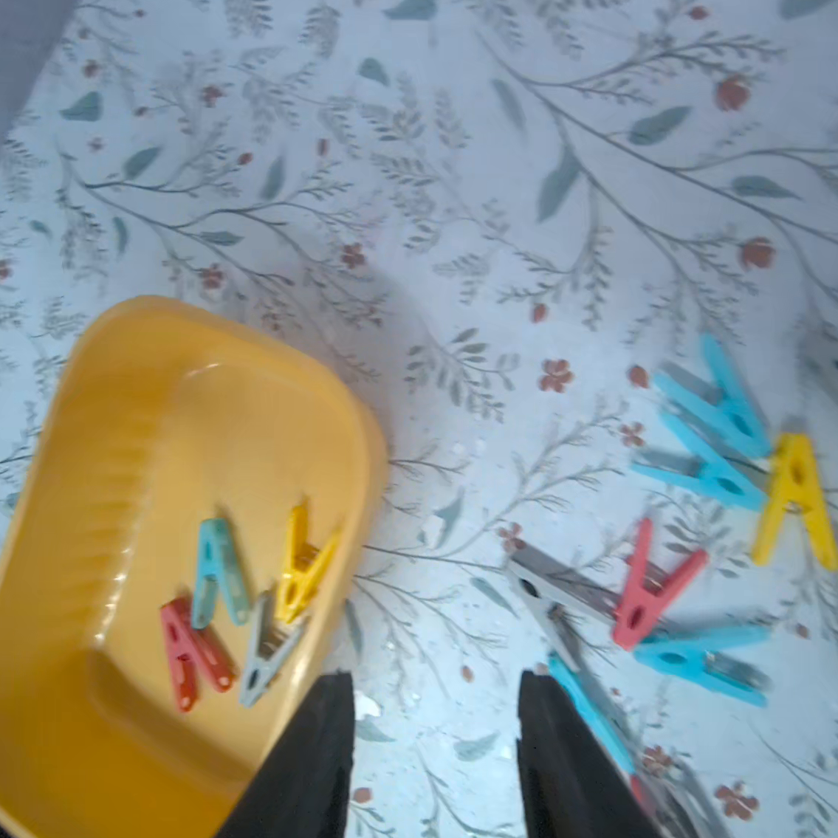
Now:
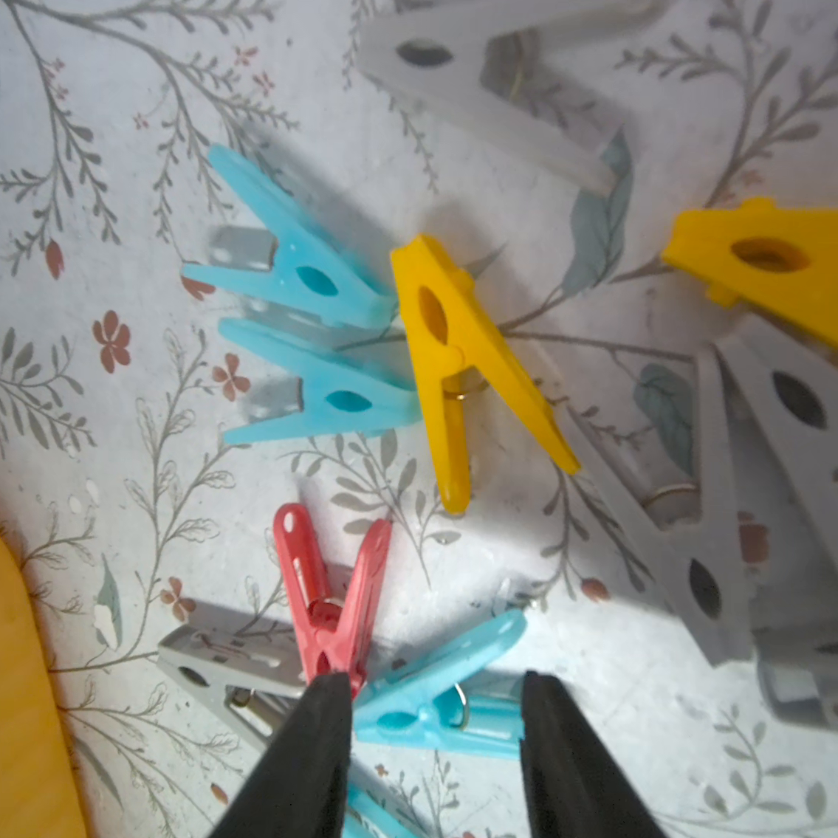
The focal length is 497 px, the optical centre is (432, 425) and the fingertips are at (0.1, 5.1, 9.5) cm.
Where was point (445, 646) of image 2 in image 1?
[701, 631]
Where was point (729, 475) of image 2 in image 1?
out of view
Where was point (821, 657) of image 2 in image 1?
out of view
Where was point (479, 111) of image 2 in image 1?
out of view
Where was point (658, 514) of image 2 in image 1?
out of view
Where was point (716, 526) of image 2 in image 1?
out of view
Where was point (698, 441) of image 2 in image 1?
out of view
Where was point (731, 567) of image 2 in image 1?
out of view
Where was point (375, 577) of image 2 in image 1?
[688, 580]
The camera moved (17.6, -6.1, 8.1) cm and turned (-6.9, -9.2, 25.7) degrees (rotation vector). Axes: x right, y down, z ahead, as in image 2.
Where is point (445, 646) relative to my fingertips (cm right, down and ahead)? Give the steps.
In image 1: (701, 631)
Lens distortion: small
With the camera's turn undone = (701, 631) rotated by (6.9, 9.2, -25.7) degrees = (861, 421)
Disparity in x = 861 - 445 = 416 px
Pixels from centre = 861 - 432 = 429 px
Depth = (focal length · move right - pixels from centre · move ahead) / disparity = (497 · 17.6 - 429 · 8.1) / 416 = (8747.2 - 3474.9) / 416 = 5272.3 / 416 = 12.7 cm
Right of the camera ≈ 0.3 cm
Down from the camera ≈ 5.3 cm
From the fingertips = (right, down, depth) - fingertips = (0.3, 5.3, 12.7) - (0.1, 5.1, 9.5) = (0.2, 0.2, 3.2) cm
Would closing now pinch that exact spot? no
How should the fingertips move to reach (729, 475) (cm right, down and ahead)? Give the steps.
In image 1: out of view, so can't triangulate
Estimated depth ≈ 8.9 cm
Right of the camera = (x - centre x) · depth / focal length = (729 - 432) · 8.9 / 497 = 5.3 cm
Down from the camera = (y - centre y) · depth / focal length = (475 - 425) · 8.9 / 497 = 0.9 cm
From the fingertips = (right, down, depth) - fingertips = (5.3, 0.9, 8.9) - (0.1, 5.1, 9.5) = (5.2, -4.2, -0.6) cm
Would closing now pinch that exact spot? no
